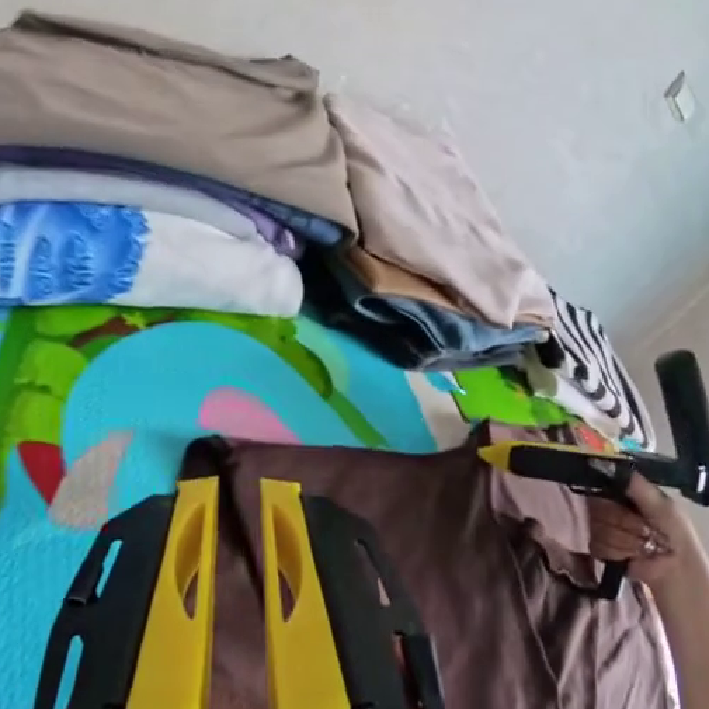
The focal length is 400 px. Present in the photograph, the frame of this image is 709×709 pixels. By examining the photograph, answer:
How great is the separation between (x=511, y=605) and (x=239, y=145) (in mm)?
545

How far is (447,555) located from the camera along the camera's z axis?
1.149ft

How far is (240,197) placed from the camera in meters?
0.391

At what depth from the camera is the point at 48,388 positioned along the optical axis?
0.862 feet

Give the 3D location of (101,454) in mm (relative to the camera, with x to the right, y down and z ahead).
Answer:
(-190, 68, 252)

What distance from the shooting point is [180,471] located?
10.96 inches

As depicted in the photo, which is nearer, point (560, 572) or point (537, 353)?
point (560, 572)

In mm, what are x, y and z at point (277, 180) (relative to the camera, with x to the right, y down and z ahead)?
(-68, -181, 395)

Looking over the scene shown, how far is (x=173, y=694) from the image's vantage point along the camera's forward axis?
0.144ft

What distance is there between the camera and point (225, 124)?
1.272 feet

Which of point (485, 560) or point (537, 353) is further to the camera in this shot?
point (537, 353)

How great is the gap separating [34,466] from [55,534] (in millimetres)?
57

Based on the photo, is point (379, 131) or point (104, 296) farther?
point (379, 131)

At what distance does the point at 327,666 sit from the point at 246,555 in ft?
0.720

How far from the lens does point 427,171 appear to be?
2.168ft

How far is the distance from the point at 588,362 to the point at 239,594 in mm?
838

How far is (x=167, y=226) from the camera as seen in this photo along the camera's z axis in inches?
13.97

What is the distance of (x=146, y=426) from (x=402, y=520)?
24.2cm

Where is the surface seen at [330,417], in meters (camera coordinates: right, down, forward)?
(-0.024, 0.065, 0.416)

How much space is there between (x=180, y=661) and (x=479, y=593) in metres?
0.378

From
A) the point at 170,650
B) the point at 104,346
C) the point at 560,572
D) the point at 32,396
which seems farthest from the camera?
the point at 560,572

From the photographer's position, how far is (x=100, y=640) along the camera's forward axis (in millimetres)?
49

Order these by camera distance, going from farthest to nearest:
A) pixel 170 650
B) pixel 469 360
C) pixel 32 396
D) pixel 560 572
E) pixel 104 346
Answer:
1. pixel 469 360
2. pixel 560 572
3. pixel 104 346
4. pixel 32 396
5. pixel 170 650
